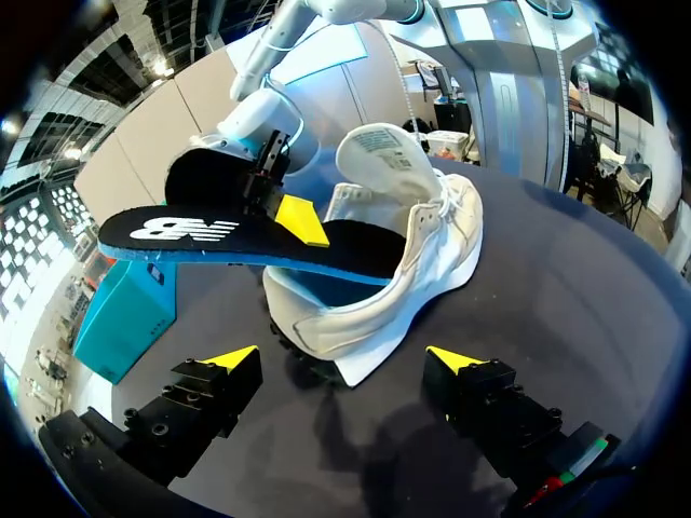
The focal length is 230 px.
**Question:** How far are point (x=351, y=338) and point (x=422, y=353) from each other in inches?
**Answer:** around 3.0 inches

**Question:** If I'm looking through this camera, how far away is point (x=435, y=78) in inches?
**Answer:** around 74.0 inches

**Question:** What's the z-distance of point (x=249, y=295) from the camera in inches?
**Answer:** around 12.9 inches

